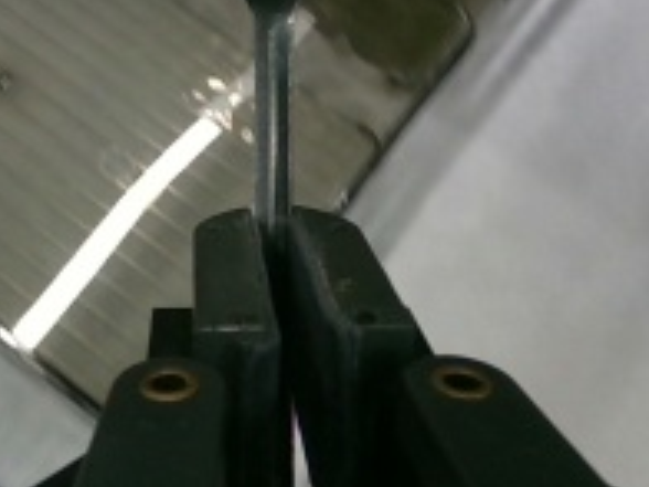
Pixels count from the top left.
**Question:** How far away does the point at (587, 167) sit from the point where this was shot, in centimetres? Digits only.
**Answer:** 30.6

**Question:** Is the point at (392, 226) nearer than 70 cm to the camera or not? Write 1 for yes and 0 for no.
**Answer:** 1

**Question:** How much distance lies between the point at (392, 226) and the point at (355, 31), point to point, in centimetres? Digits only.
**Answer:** 8.4

